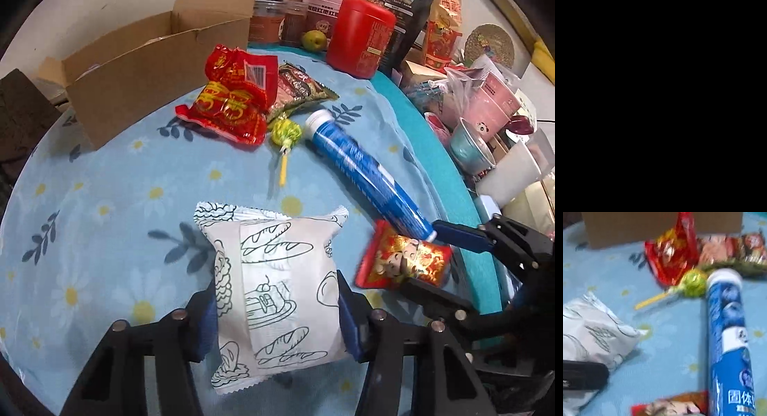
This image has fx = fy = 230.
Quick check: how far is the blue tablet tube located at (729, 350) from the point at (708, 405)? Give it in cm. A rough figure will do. 4 centimetres
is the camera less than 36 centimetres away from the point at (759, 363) yes
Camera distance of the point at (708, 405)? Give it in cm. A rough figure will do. 13 centimetres
